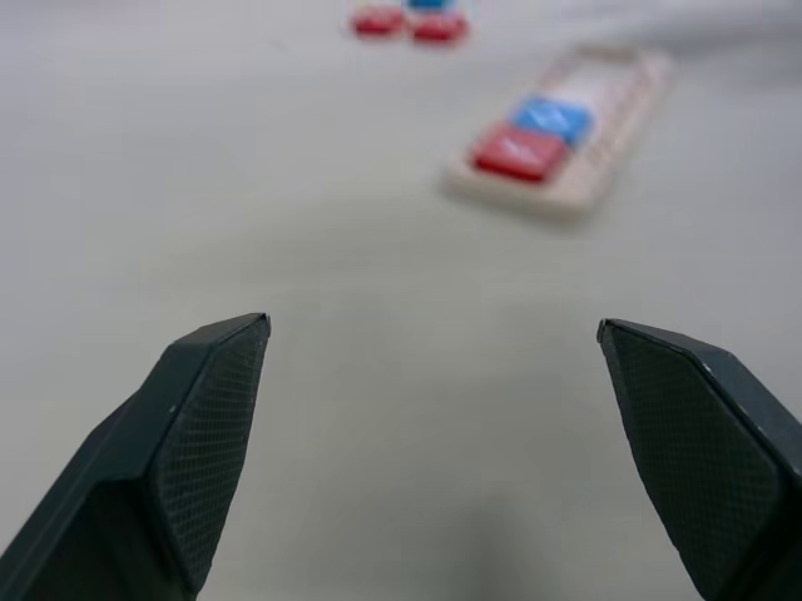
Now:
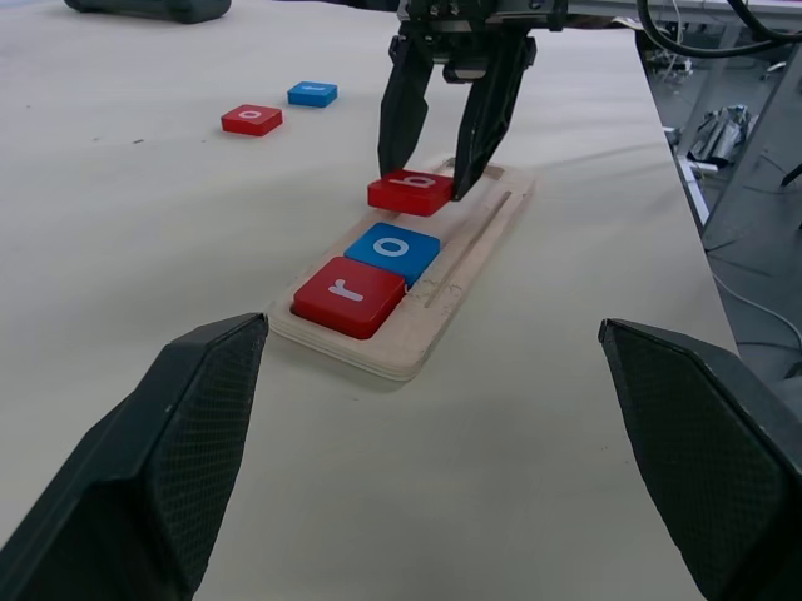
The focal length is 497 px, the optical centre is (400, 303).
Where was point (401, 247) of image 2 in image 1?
[555, 112]
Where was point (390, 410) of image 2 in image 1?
[571, 245]
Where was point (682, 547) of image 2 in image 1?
on the gripper
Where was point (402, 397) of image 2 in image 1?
[580, 236]
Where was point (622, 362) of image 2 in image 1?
on the gripper
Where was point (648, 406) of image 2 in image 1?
on the gripper
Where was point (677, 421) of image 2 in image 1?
on the gripper
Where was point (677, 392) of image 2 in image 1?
on the gripper
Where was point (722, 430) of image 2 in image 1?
on the gripper
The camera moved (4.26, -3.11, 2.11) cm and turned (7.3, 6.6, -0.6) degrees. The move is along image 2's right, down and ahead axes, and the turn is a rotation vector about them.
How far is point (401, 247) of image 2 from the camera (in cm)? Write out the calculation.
In image 1: (555, 112)
Lens distortion: small
Without the rotation = (555, 112) rotated by (-7.3, -6.6, 0.6) degrees = (491, 187)
Disparity in x = 491 - 401 = 90 px
Pixels from centre = 491 - 400 = 91 px
Depth = (focal length * move right - pixels from centre * move ahead) / disparity = (497 * 4.26 - 91 * 2.11) / 90 = (2117.22 - 192.01) / 90 = 1925.21 / 90 = 21.4 cm
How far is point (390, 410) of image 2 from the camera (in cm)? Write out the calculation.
In image 1: (571, 245)
Lens distortion: small
Without the rotation = (571, 245) rotated by (-7.3, -6.6, 0.6) degrees = (508, 311)
Disparity in x = 508 - 390 = 118 px
Pixels from centre = 508 - 400 = 108 px
Depth = (focal length * move right - pixels from centre * move ahead) / disparity = (497 * 4.26 - 108 * 2.11) / 118 = (2117.22 - 227.88) / 118 = 1889.34 / 118 = 16.0 cm
